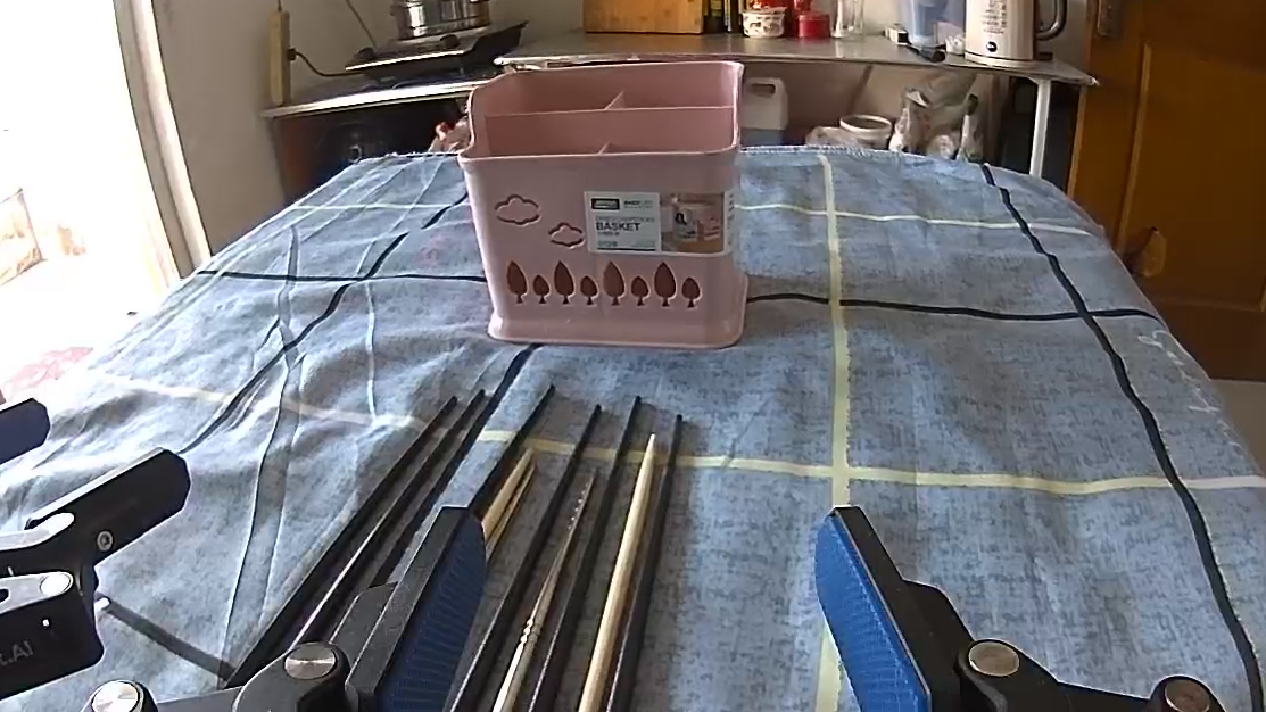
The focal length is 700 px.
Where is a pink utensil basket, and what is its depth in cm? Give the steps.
Location: (602, 176)
Endpoints: (472, 207), (733, 203)
Size in pixels = √((733 - 472)² + (207 - 203)²) = 261 px
True size ≈ 13.9 cm
Depth = focal length · true size / size in pixels = 700 · 13.9 / 261 = 37.3 cm
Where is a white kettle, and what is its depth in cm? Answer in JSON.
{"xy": [1006, 22], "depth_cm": 107.4}
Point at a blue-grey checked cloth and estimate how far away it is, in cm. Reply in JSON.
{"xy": [949, 356], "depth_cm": 34.0}
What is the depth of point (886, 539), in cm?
25.0
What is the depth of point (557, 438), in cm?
32.1
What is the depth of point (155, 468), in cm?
15.2
